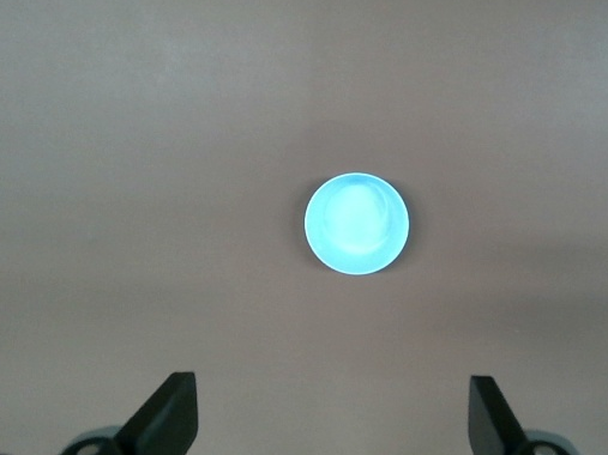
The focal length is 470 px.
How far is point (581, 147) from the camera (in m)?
0.559
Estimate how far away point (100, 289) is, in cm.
60.3
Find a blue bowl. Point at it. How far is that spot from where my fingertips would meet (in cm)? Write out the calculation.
Where the fingertips would meet: pixel (337, 386), depth ≈ 16.4 cm
Blue bowl: pixel (357, 225), depth ≈ 58.0 cm
Ahead = object depth - fingertip depth = 58.0 - 16.4 = 41.6 cm
Right of the fingertips ≈ -0.1 cm
Down from the fingertips ≈ -4.9 cm
Straight-line distance = √(ahead² + right² + down²) = √(41.6² + (-0.1)² + (-4.9)²) = 41.9 cm
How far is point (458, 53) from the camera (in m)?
0.541
